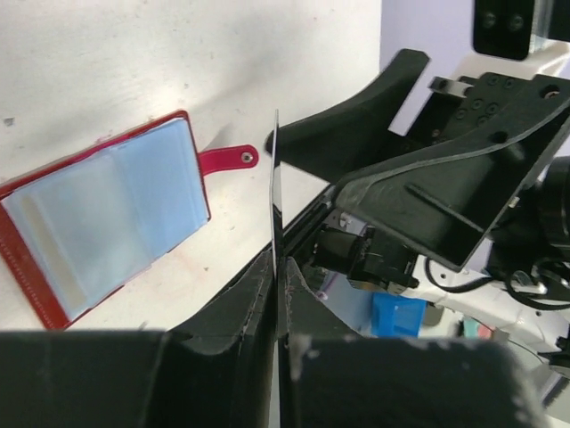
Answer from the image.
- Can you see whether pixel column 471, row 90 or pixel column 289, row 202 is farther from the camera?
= pixel column 289, row 202
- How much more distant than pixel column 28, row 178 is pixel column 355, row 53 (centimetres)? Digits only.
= 34.2
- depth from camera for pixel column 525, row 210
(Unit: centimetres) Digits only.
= 25.5
